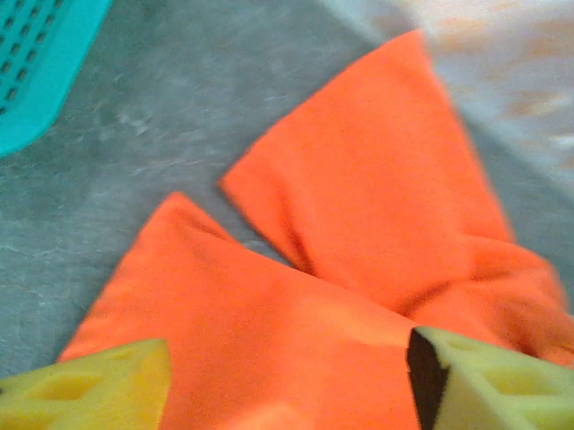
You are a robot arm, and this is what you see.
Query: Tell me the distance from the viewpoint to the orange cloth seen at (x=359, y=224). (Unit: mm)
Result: 318mm
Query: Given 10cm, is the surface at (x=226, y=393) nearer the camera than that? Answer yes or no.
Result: No
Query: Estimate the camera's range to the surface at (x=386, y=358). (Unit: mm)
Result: 289mm
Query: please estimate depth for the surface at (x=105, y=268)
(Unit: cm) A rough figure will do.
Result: 24cm
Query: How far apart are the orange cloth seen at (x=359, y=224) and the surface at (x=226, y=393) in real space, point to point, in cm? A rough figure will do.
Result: 18cm
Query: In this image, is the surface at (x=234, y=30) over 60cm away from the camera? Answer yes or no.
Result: No
